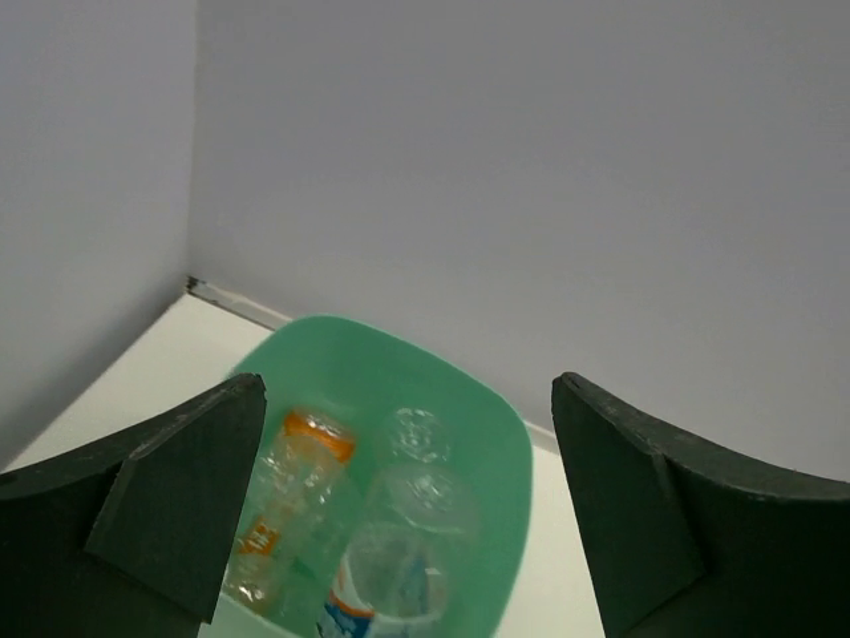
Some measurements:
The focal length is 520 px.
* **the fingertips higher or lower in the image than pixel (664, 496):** higher
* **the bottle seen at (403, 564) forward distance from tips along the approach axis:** 1.4 cm
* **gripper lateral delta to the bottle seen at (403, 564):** 1.2 cm to the left
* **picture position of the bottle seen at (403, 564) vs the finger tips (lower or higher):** lower
